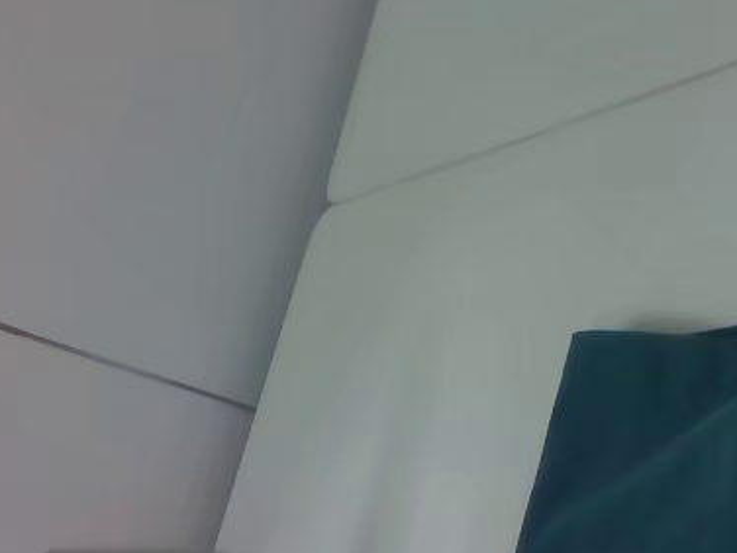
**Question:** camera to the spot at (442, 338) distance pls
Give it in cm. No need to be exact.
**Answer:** About 71 cm.

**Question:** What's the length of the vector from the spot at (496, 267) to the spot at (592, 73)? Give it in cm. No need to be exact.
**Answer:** About 12 cm apart.

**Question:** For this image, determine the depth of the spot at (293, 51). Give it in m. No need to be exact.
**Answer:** Maybe 1.00 m.

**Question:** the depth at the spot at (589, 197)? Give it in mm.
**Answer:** That's 625 mm.

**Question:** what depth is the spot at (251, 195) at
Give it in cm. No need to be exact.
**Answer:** 98 cm, roughly.

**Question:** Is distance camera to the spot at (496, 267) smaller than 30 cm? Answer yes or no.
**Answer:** No

